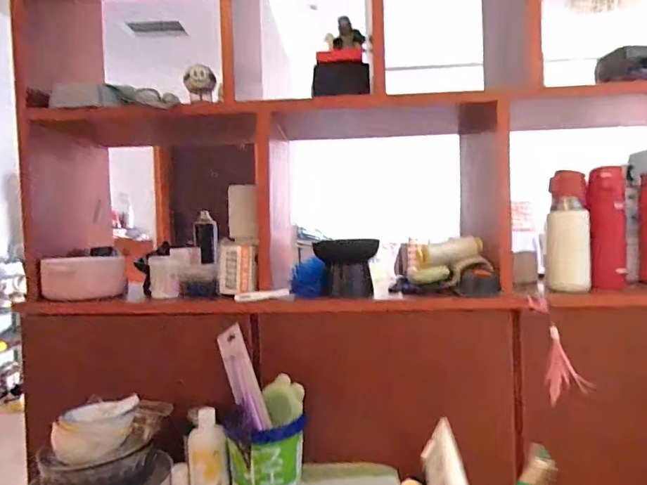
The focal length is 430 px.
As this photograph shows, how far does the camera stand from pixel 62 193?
0.962m

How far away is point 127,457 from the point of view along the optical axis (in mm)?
684

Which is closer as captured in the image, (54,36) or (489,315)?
(489,315)

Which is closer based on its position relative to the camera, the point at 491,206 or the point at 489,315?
the point at 489,315

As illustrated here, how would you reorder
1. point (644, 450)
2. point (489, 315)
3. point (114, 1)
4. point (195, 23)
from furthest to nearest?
point (195, 23), point (114, 1), point (644, 450), point (489, 315)

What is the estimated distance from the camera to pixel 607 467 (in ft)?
2.964

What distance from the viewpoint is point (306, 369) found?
81.9cm

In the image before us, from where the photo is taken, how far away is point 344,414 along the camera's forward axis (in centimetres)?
82.4

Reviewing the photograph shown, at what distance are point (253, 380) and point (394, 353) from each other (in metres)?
0.276

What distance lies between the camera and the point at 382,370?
2.743 feet

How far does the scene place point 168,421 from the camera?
2.413 feet

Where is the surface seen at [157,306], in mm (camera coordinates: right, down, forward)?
(-334, 128, 866)

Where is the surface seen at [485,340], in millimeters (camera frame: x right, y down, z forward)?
(301, 182, 803)

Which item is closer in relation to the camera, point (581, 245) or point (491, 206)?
point (581, 245)

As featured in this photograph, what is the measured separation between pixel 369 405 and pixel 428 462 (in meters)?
0.383

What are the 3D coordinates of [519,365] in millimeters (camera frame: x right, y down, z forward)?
(358, 226, 790)

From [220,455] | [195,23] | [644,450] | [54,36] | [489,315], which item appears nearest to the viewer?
[220,455]

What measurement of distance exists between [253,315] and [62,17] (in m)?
0.835

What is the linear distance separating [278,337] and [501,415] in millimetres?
434

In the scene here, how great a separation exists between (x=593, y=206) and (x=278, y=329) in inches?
26.37

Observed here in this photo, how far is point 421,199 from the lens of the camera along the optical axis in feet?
3.940

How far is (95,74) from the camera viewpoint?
3.581 ft

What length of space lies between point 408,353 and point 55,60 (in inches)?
39.17
